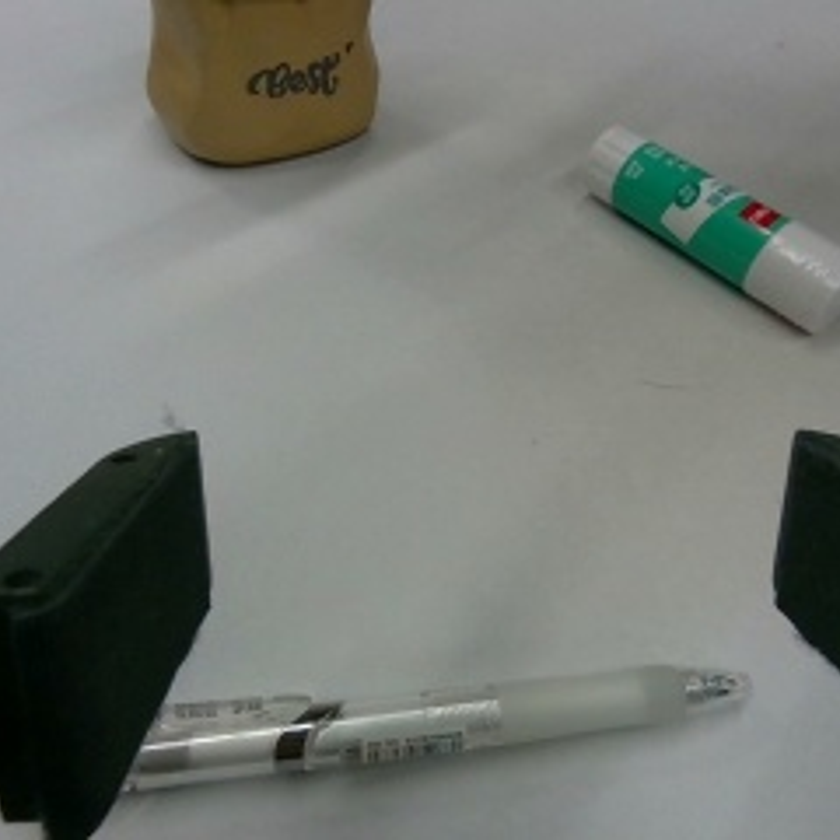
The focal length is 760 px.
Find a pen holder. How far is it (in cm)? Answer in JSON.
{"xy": [260, 78], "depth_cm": 25.0}
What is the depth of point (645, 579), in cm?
17.9
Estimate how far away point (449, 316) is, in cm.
23.4
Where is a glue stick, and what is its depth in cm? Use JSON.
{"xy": [775, 260], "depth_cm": 23.0}
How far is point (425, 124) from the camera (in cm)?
30.7
